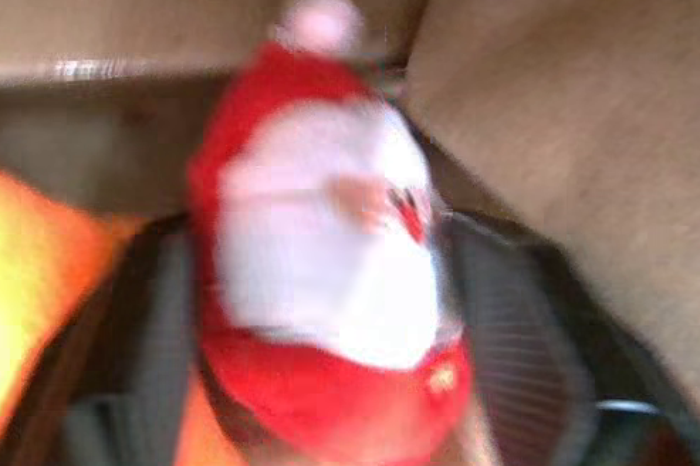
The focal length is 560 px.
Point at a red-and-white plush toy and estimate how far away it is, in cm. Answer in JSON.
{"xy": [330, 333], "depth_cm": 8.8}
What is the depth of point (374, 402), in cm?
9.2
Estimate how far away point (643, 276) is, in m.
0.074
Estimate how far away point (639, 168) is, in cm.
7.7
